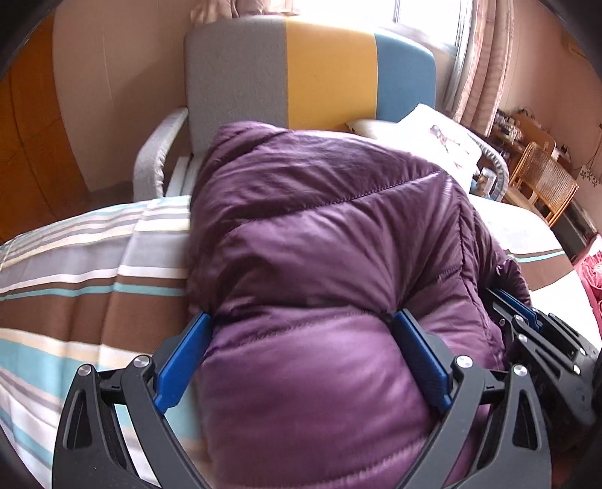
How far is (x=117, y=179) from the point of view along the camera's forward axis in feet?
3.49

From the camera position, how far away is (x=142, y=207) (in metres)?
0.23

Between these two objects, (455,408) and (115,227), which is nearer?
(455,408)

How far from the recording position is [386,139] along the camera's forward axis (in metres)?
0.57

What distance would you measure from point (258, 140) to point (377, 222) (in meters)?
0.10

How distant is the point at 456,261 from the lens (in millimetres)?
117

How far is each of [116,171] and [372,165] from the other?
150.9 cm

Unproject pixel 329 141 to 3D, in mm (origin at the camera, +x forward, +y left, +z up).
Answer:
(137, -21, 70)

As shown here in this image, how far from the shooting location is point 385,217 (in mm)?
117

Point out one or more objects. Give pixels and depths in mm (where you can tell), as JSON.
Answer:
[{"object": "striped bed cover", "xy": [75, 263]}, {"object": "puffy purple quilted jacket", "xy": [320, 226], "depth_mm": 111}]

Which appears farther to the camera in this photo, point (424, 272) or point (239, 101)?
point (239, 101)

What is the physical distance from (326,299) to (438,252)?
2.99 inches

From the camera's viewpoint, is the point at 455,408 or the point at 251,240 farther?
the point at 251,240

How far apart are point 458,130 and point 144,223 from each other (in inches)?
37.43

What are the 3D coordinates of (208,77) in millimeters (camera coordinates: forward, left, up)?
(597, 308, 606)

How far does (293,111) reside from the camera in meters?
0.75

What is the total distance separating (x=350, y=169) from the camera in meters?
0.12

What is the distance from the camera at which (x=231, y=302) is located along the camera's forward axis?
10.5 cm
